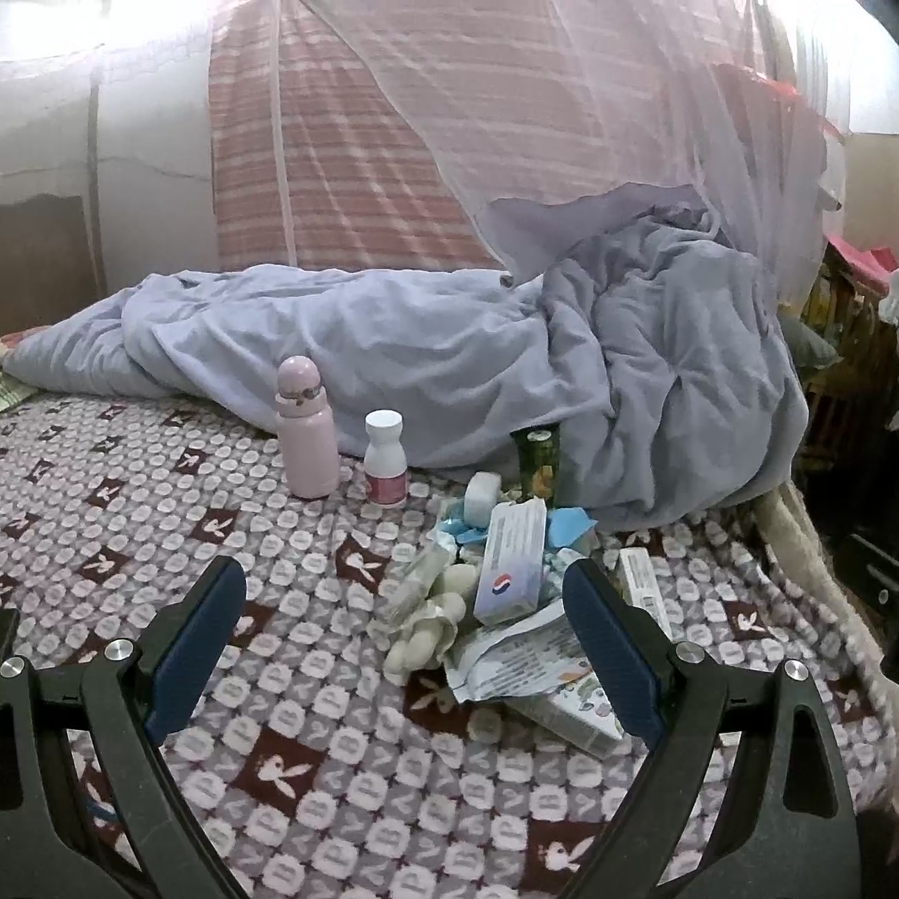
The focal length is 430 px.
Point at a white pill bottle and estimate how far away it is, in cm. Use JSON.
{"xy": [386, 460], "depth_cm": 47.0}
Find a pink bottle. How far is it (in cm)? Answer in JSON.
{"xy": [306, 435], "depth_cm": 46.9}
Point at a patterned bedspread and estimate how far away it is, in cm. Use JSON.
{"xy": [98, 526], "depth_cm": 43.7}
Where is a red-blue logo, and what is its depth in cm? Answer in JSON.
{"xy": [501, 585], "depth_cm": 29.7}
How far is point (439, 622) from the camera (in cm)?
28.8
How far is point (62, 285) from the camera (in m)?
1.276
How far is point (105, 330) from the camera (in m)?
0.800
